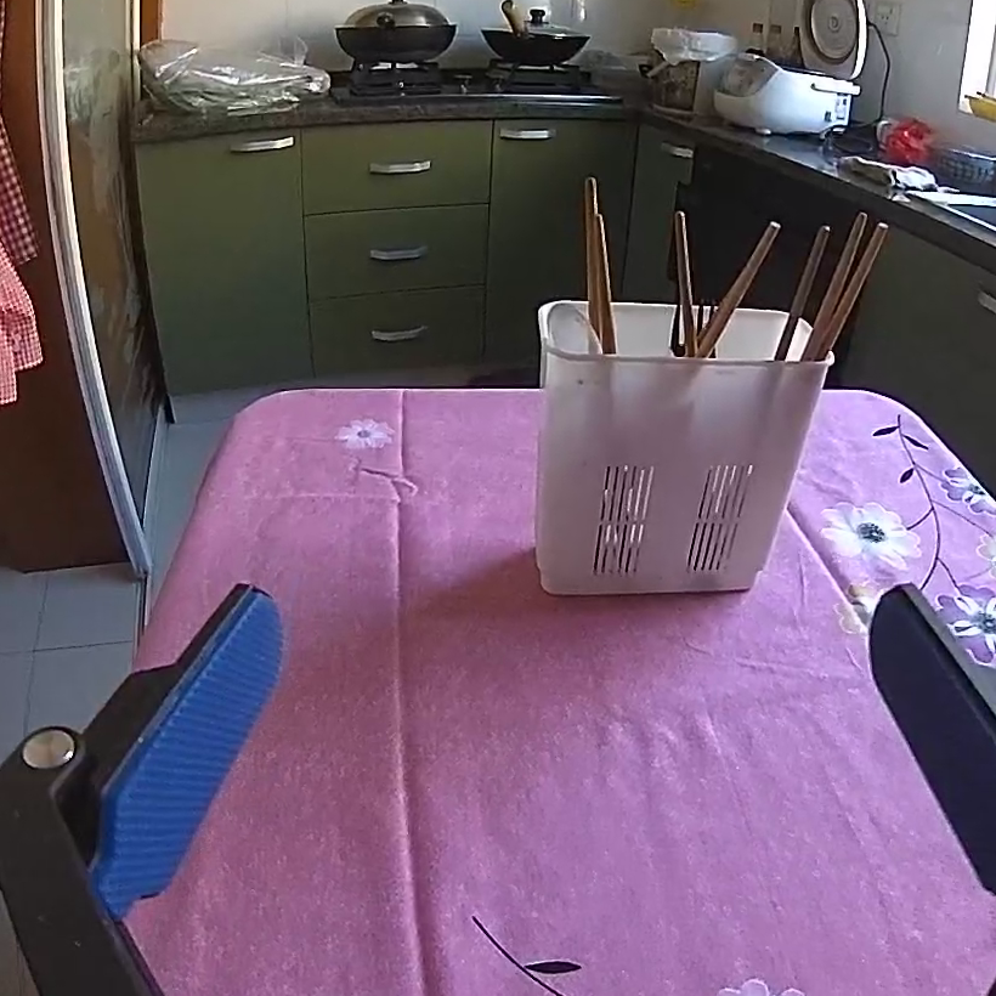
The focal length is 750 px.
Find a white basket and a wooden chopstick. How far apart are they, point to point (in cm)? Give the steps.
White basket: pixel (665, 458), depth ≈ 37.3 cm
Wooden chopstick: pixel (712, 338), depth ≈ 34.4 cm
Gap across the image ≈ 6.1 cm
Depth gap = 37.3 - 34.4 = 2.9 cm
Total distance = sqrt(gap across the image^2 + depth gap^2) = sqrt(6.1^2 + 2.9^2) = 6.8 cm
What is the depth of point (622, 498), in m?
0.383
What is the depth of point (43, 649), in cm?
108.5
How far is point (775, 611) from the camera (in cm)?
41.8
